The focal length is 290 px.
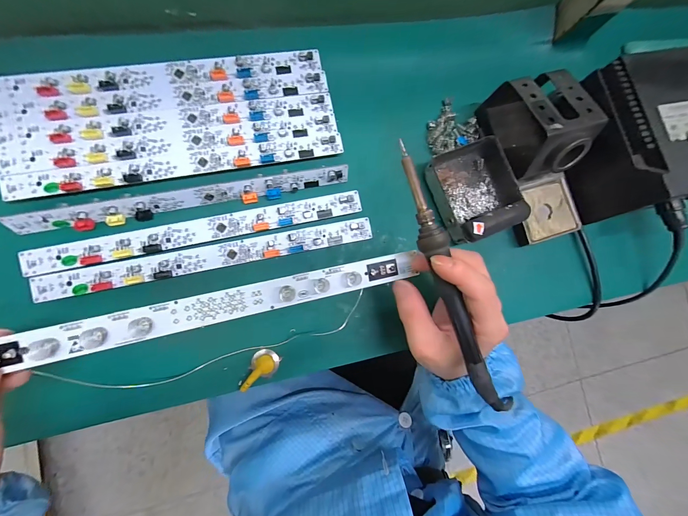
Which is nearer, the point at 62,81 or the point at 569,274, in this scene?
the point at 62,81

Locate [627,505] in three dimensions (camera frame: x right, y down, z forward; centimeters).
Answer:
(23.8, 20.8, 24.5)

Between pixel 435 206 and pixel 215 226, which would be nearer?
pixel 215 226

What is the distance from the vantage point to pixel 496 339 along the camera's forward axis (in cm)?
21.1

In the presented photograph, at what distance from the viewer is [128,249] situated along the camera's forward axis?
9.96 inches

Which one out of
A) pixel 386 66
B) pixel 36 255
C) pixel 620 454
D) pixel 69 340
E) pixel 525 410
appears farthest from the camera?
pixel 620 454

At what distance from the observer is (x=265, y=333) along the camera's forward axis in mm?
279

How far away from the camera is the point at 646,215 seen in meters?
0.316

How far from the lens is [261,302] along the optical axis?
211 millimetres

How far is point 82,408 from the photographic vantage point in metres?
0.243

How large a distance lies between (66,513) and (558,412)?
164.8 cm

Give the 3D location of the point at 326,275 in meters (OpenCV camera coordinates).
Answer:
(-0.013, 0.014, 0.222)

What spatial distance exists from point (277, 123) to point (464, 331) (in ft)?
0.818

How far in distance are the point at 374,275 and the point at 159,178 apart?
0.213 metres

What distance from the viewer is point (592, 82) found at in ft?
0.935

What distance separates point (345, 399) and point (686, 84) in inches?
19.90

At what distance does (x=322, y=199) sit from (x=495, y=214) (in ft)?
0.552

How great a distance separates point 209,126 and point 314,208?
0.123 meters

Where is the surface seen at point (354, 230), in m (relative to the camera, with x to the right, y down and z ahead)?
(0.011, -0.027, 0.286)

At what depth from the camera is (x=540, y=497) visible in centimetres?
28.2

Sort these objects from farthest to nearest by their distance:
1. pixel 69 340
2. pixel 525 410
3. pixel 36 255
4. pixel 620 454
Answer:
pixel 620 454 > pixel 525 410 > pixel 36 255 > pixel 69 340

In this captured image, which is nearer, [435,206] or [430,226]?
[430,226]

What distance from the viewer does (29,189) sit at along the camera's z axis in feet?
0.803
